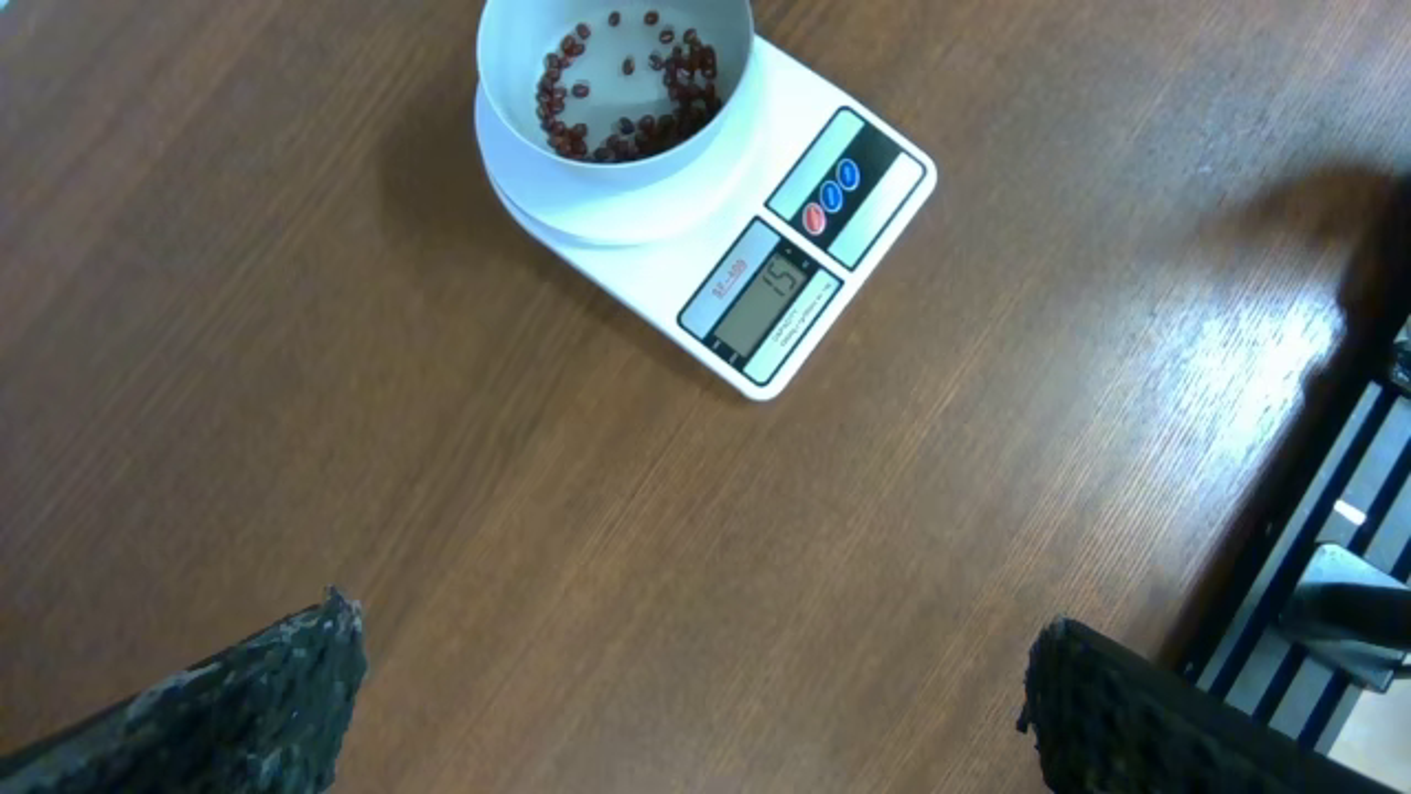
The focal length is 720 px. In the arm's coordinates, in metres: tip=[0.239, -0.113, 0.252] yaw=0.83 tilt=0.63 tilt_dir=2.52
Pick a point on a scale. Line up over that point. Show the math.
Scale: at (737, 250)
Going straight down, the gripper lands at: (749, 555)
Gap right in the image ~ -0.005 m
Gap up in the image ~ 0.148 m
Image right, in the arm's axes = (cos(yaw), sin(yaw)) = (cos(0.83), sin(0.83)) = (0.675, 0.738)
Image up, in the arm's axes = (-sin(yaw), cos(yaw)) = (-0.738, 0.675)
Move = gap right * image right + gap up * image up = -0.005 * (0.675, 0.738) + 0.148 * (-0.738, 0.675) = (-0.113, 0.096) m
New position = tip + move = (0.239, -0.113) + (-0.113, 0.096) = (0.126, -0.017) m
Length of the move = sqrt((-0.113)**2 + 0.096**2) = 0.148 m
Lined up to begin with (within 0.02 m)? 0.148 >= 0.02, so no
